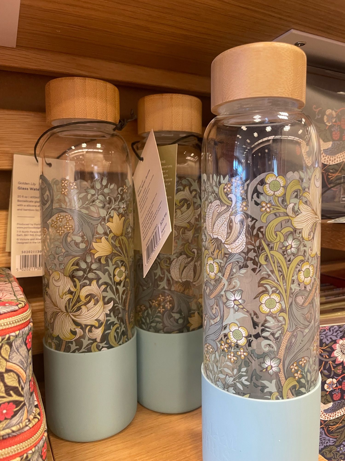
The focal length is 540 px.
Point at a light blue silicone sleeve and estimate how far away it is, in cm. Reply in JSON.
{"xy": [91, 391], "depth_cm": 37.4}
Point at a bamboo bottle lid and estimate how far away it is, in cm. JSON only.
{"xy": [258, 73], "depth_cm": 30.4}
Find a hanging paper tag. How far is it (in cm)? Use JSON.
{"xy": [150, 203], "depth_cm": 38.0}
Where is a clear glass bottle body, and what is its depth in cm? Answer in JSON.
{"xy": [261, 250], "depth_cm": 32.0}
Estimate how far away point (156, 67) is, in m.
0.445
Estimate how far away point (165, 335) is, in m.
0.406
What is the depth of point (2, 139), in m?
0.417
